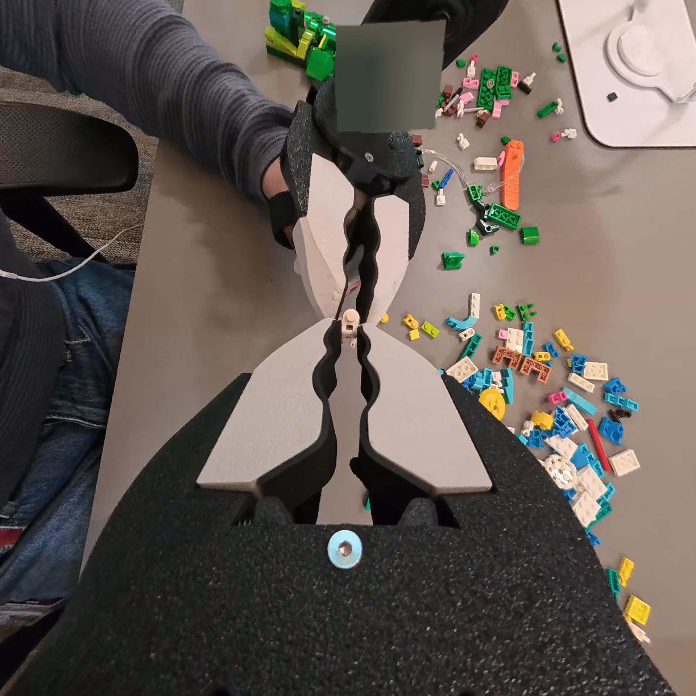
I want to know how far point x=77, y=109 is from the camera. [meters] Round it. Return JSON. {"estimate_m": 1.01}
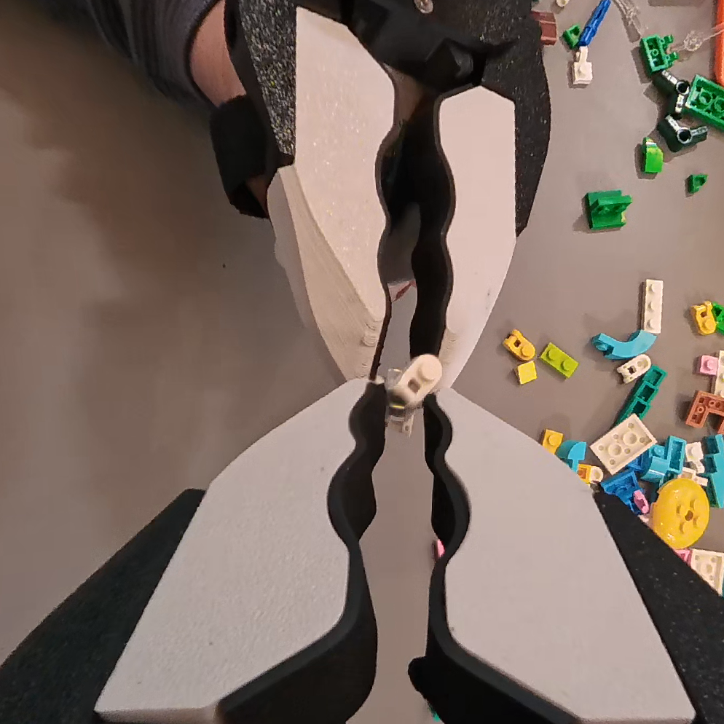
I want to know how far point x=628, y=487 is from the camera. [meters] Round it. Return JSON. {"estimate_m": 0.25}
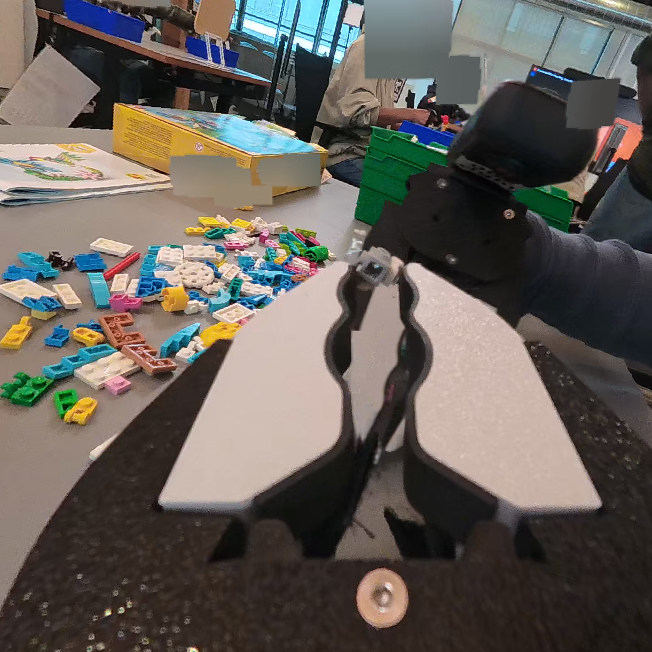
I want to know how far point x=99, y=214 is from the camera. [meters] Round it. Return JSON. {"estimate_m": 0.40}
